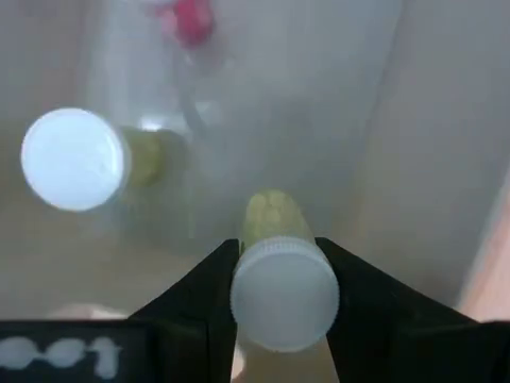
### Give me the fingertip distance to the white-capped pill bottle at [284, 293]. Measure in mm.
30

